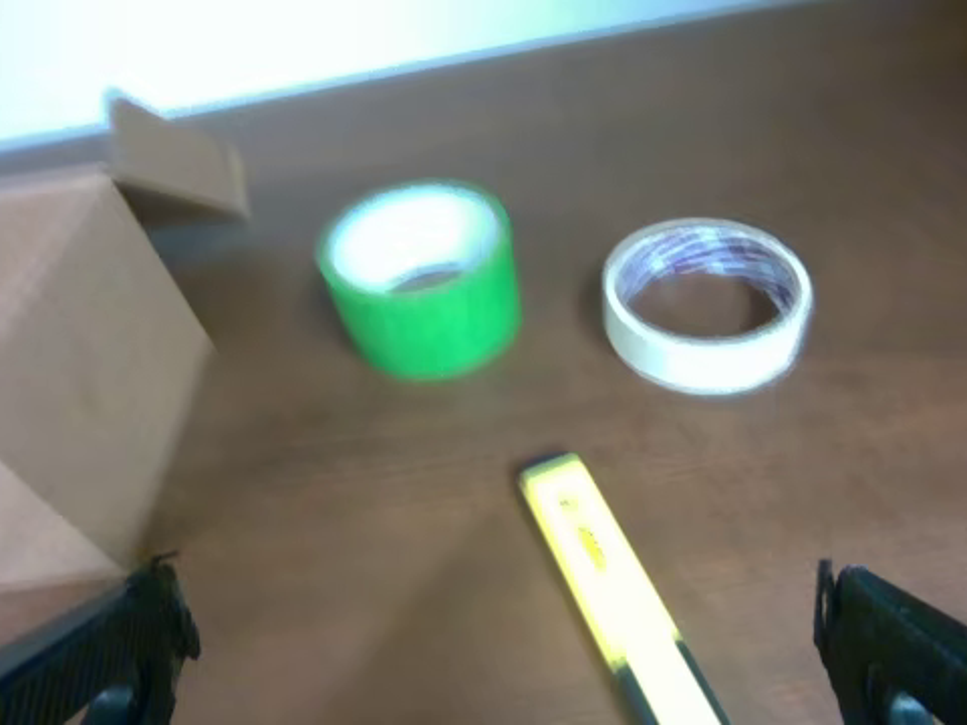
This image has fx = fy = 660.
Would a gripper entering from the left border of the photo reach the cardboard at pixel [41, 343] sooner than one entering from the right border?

Yes.

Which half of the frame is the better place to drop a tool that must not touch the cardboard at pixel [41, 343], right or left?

Right.

